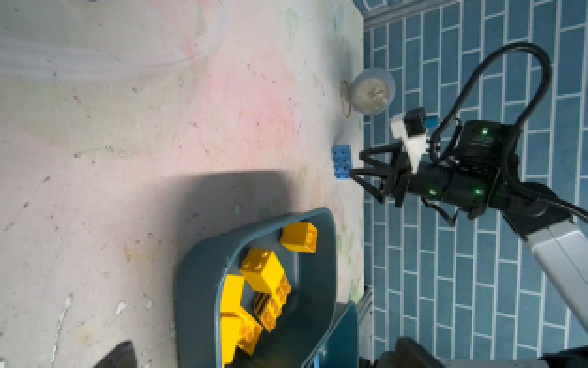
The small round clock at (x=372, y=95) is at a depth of 0.60 meters.
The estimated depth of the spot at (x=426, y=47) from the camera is 0.76 meters.
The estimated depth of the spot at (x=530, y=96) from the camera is 0.68 meters.
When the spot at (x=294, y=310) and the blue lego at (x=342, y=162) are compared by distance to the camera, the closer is the spot at (x=294, y=310).
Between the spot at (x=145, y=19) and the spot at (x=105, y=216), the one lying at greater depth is the spot at (x=145, y=19).
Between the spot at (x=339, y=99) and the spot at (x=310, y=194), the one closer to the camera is the spot at (x=310, y=194).
